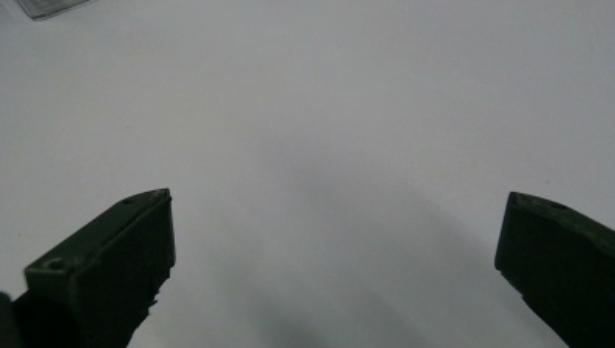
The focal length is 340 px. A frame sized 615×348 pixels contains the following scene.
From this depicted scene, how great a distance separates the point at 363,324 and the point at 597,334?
0.075m

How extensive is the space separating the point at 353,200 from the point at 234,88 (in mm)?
107

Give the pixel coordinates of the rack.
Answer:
(57, 0)

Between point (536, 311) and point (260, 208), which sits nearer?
point (536, 311)

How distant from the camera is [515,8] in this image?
10.27 inches

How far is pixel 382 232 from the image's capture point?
0.492 ft

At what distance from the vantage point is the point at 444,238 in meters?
0.148

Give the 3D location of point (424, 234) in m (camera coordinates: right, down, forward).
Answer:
(0.052, 0.027, 0.149)

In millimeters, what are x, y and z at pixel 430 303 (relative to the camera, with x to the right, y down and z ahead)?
(48, 51, 131)

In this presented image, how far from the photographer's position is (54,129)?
0.193 m

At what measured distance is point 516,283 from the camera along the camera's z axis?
0.277 feet

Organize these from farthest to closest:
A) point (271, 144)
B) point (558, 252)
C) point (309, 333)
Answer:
point (271, 144) > point (309, 333) > point (558, 252)

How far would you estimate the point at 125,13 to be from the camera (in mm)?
270

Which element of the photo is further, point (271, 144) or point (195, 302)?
point (271, 144)

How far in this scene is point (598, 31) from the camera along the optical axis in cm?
23.9

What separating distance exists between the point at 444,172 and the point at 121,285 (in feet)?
0.489

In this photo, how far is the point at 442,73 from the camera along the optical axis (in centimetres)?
21.6

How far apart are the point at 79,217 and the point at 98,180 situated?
0.022m
